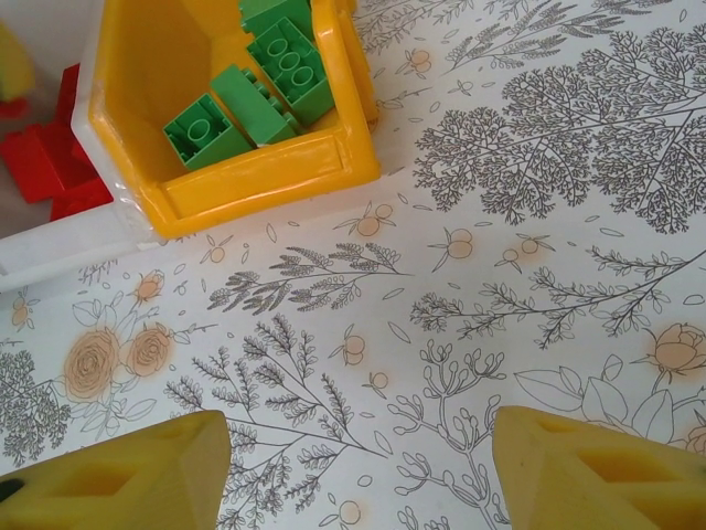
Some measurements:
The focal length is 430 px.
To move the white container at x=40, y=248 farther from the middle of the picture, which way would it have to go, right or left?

left

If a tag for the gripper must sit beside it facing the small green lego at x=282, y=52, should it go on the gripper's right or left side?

left

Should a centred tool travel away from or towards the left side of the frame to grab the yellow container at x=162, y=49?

towards

